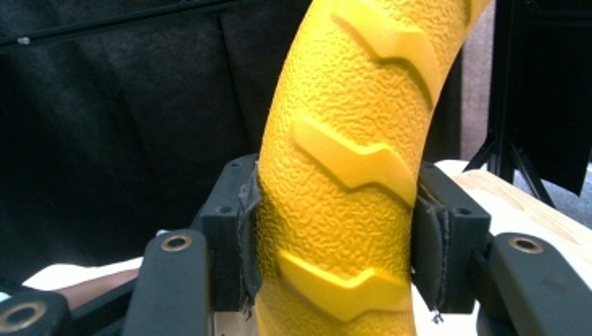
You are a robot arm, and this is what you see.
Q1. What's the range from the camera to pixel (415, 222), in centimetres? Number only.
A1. 8.6

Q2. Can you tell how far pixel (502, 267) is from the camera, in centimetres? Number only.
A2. 6.6

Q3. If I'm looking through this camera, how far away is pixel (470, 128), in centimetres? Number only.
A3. 151.2

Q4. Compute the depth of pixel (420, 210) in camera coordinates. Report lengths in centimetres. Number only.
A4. 8.4

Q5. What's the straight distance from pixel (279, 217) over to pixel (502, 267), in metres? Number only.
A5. 0.047

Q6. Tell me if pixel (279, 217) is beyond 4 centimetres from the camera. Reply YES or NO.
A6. YES.

